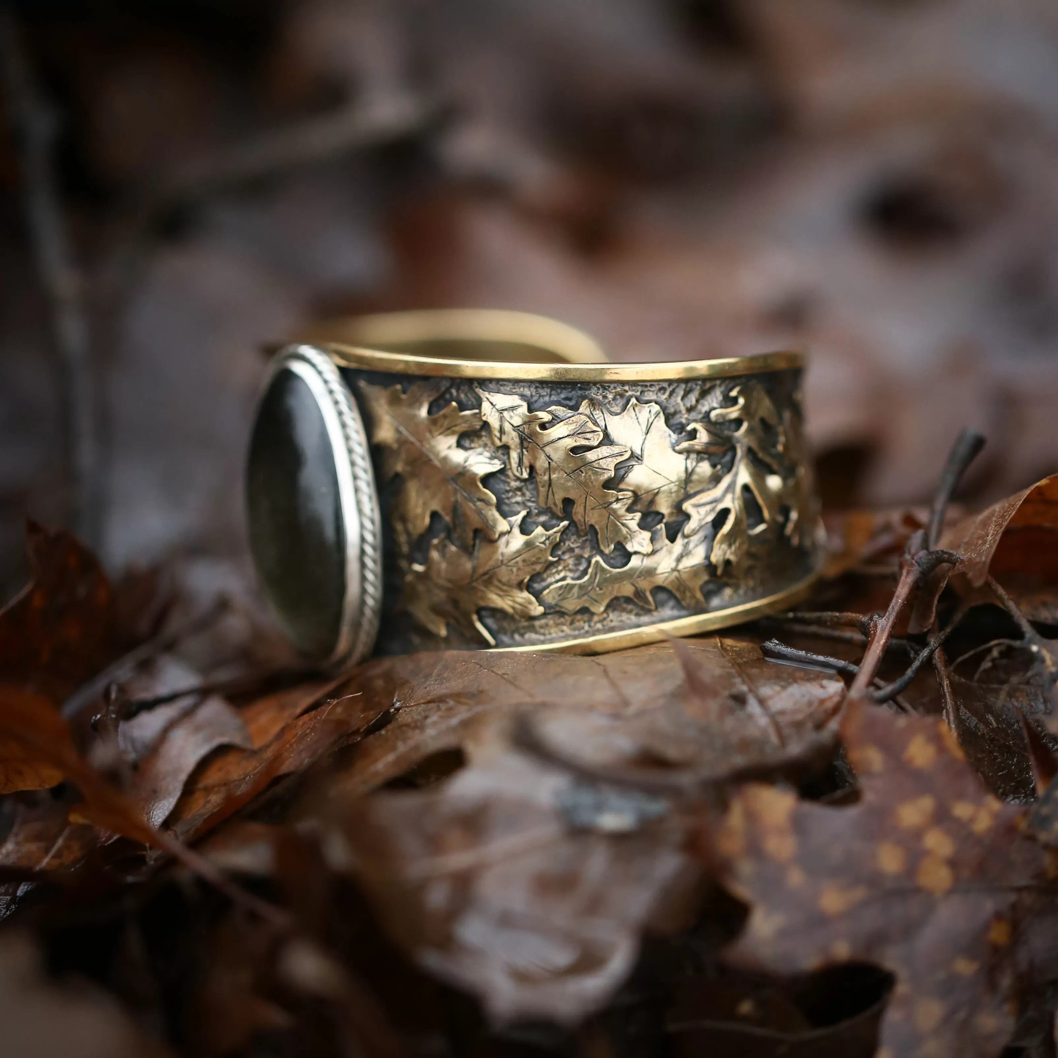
depth at the silver bezel setting (centimeters) ... 14.6
the brass cuff bracelet camera distance (centimeters) ... 14.2
the golden sheen obsidian stone depth (centimeters) ... 15.1
the spot at (440, 733) depth (centimeters) ... 11.9
measured depth of the spot at (924, 816) (centimeters) ... 11.0
